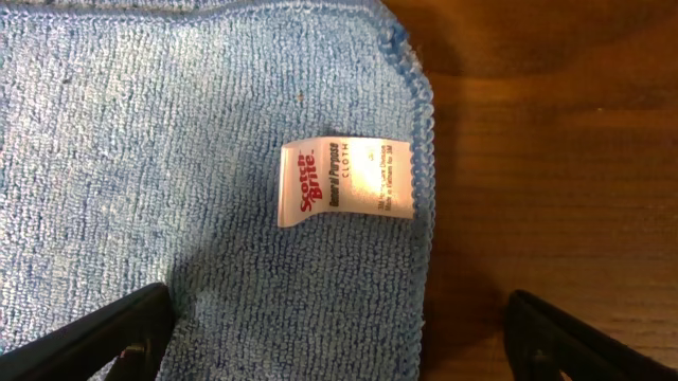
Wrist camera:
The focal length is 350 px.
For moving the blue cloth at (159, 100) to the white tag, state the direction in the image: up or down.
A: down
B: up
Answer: A: down
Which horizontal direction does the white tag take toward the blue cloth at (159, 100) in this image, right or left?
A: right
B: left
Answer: B: left
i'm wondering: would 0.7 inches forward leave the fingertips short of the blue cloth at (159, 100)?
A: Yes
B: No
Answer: A: Yes
